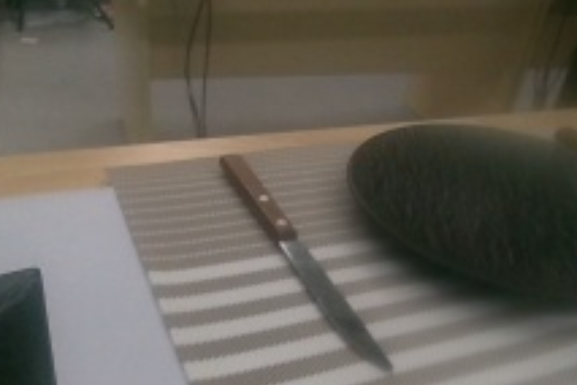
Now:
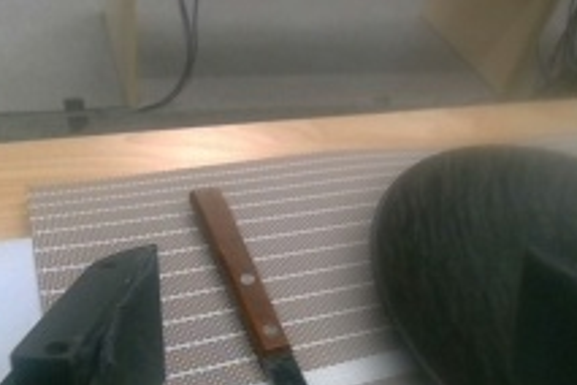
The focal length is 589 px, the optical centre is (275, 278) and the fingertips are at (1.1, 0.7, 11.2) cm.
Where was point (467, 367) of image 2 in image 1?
[418, 232]
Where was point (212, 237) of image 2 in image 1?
[237, 181]
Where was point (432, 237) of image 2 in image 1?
[390, 170]
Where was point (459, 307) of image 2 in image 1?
[410, 205]
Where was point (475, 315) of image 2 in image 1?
[421, 209]
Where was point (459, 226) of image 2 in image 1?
[411, 168]
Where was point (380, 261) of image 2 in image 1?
[355, 183]
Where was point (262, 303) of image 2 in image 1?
[275, 210]
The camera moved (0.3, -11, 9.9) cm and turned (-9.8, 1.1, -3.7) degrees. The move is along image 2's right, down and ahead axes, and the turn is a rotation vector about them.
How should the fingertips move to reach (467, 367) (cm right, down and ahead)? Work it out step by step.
In image 1: (418, 232)
Lens distortion: small
With the camera's turn undone = (418, 232) rotated by (9.8, -1.1, 3.7) degrees = (416, 138)
Disparity in y = 138 − 367 = -229 px
Pixels from centre = 138 − 278 = -140 px
Depth = (focal length × move down − pixels from centre × move ahead) / disparity = (589 × (-11) − (-140) × 9.9) / (-229) = (-6479 − (-1386)) / (-229) = -5093 / (-229) = 22.2 cm
Right of the camera = (x − centre x) × depth / focal length = (467 − 275) × 22.2 / 589 = 7.2 cm
Down from the camera = (y − centre y) × depth / focal length = (367 − 278) × 22.2 / 589 = 3.4 cm
Offset = (right, down, depth) − fingertips = (7.2, 3.4, 22.2) − (1.1, 0.7, 11.2) = (6.1, 2.7, 11.0) cm
Between the fingers? no
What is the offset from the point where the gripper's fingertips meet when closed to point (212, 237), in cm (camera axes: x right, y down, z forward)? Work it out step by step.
In image 1: (237, 181)
Lens distortion: small
With the camera's turn undone = (237, 181) rotated by (9.8, -1.1, 3.7) degrees = (234, 71)
Disparity in y = 71 − 237 = -166 px
Pixels from centre = 71 − 278 = -207 px
Depth = (focal length × move down − pixels from centre × move ahead) / disparity = (589 × (-11) − (-207) × 9.9) / (-166) = (-6479 − (-2049.3)) / (-166) = -4429.7 / (-166) = 26.7 cm
Right of the camera = (x − centre x) × depth / focal length = (212 − 275) × 26.7 / 589 = -2.9 cm
Down from the camera = (y − centre y) × depth / focal length = (237 − 278) × 26.7 / 589 = -1.9 cm
Offset = (right, down, depth) − fingertips = (-2.9, -1.9, 26.7) − (1.1, 0.7, 11.2) = (-4.0, -2.6, 15.5) cm
Between the fingers? no
